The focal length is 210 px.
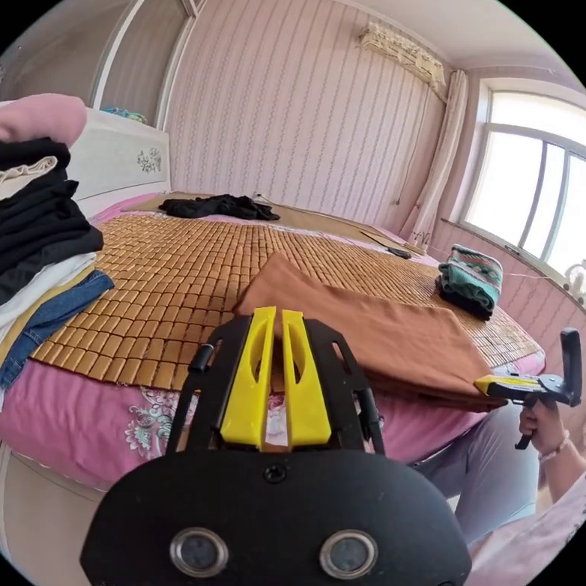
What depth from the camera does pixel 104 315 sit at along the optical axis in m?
0.333

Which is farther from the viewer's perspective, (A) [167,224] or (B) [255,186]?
(B) [255,186]

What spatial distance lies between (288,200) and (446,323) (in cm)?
226.1

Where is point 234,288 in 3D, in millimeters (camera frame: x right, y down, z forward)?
(-150, -14, 535)

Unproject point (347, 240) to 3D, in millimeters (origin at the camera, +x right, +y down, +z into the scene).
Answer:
(382, -366, 1438)

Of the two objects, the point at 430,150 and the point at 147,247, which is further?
the point at 430,150

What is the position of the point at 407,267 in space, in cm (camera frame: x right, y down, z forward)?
(72.9, -17.2, 124.0)

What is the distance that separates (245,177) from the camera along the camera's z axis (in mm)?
2157

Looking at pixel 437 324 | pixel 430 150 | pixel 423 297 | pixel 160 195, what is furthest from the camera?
pixel 430 150

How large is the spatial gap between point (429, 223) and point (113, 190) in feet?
10.930

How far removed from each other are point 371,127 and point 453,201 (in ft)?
4.564

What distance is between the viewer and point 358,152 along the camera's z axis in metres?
2.177

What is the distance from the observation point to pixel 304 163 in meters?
2.186

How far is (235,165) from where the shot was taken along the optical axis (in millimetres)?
2065

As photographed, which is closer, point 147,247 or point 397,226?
point 147,247

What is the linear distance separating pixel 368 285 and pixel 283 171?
1978mm

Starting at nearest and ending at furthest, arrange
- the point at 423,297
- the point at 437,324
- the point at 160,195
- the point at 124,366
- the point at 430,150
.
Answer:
the point at 124,366, the point at 437,324, the point at 423,297, the point at 160,195, the point at 430,150

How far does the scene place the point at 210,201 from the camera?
1.243 m

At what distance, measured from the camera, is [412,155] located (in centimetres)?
224.1

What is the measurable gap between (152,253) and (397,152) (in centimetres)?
294.9

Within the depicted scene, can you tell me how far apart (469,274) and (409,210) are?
2.263 m

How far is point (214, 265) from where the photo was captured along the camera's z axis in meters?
0.623

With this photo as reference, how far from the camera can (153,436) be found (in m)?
0.193
